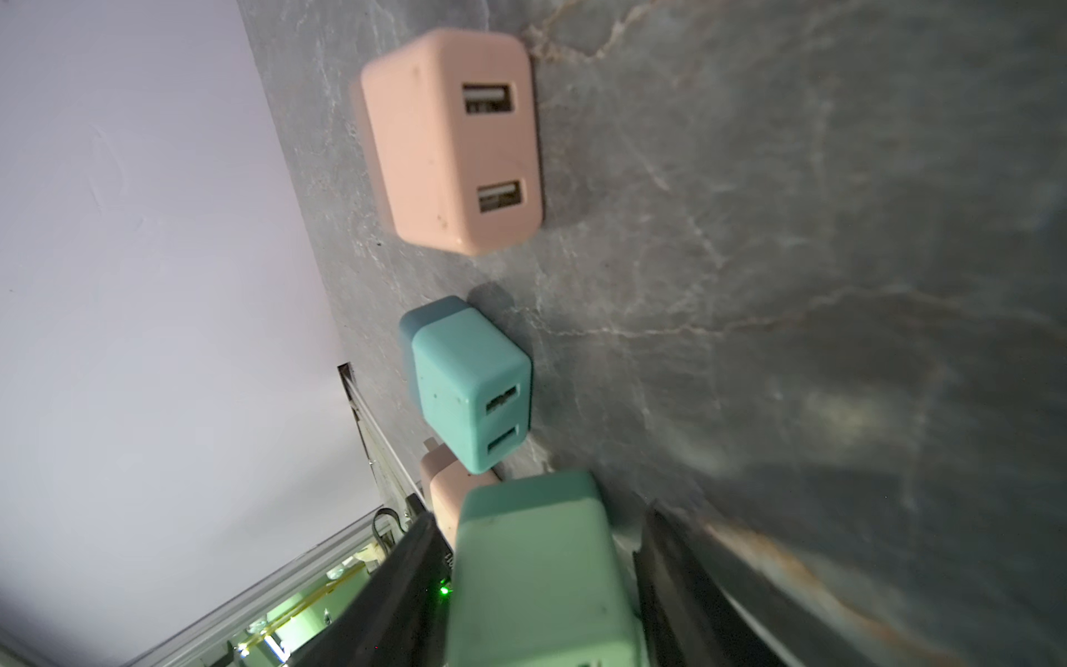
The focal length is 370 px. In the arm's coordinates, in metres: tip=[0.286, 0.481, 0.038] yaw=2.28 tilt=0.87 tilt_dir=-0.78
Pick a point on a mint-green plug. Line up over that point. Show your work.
Mint-green plug: pixel (537, 571)
Going straight down, the gripper lands at: (536, 540)
Offset right in the image ≈ 0.006 m
Offset up in the image ≈ 0.003 m
Image right, in the arm's axes = (cos(yaw), sin(yaw)) = (cos(2.28), sin(2.28)) = (-0.651, 0.759)
Image up, in the arm's axes = (-sin(yaw), cos(yaw)) = (-0.759, -0.651)
Move = offset right × image right + offset up × image up = 0.006 × (-0.651, 0.759) + 0.003 × (-0.759, -0.651) = (-0.006, 0.003) m
Target = tip + move = (0.286, 0.481) + (-0.006, 0.003) = (0.280, 0.484) m
Distance to move = √((-0.006)² + 0.003²) = 0.007 m
Lined up before the move (within 0.02 m)? 0.007 < 0.02, so yes
